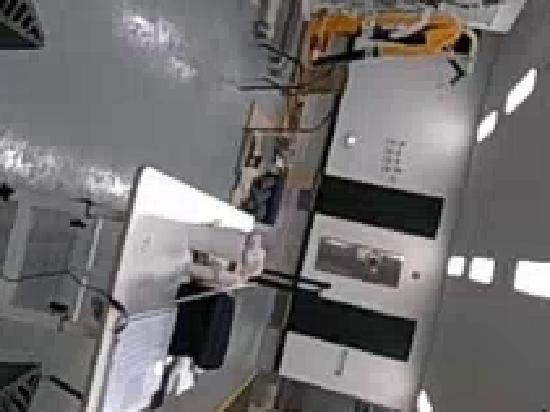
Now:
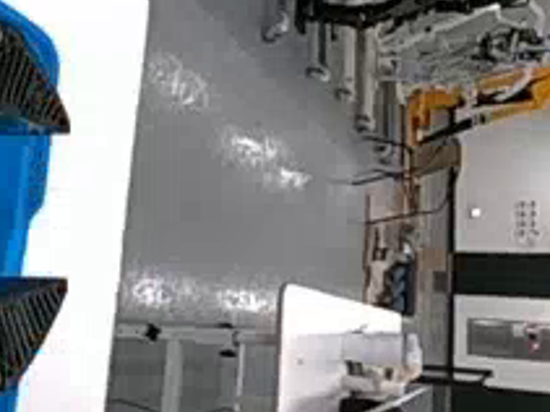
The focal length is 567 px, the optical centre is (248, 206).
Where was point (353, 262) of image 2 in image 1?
[225, 164]
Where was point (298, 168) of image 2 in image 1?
[187, 59]
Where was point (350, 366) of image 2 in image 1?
[196, 255]
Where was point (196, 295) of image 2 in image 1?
[59, 166]
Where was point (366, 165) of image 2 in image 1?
[256, 72]
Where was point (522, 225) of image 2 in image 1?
[388, 161]
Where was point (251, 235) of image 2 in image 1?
[128, 118]
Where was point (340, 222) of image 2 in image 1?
[218, 123]
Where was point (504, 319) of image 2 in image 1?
[352, 242]
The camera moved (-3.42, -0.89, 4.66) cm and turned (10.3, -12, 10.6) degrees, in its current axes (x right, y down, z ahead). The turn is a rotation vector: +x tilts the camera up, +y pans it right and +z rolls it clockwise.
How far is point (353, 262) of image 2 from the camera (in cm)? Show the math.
Same point in image 1: (225, 164)
Lens distortion: small
Without the rotation = (225, 164) rotated by (-10.3, 12, -10.6) degrees = (347, 260)
Shift in x = 347 - 353 = -6 px, too small to triangulate
Estimated depth ≈ 423.3 cm
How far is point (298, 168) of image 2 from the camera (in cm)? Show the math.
Same point in image 1: (187, 59)
Lens distortion: small
Without the rotation = (187, 59) rotated by (-10.3, 12, -10.6) degrees = (290, 167)
Shift in x = 290 - 298 = -8 px, too small to triangulate
Estimated depth ≈ 323.8 cm
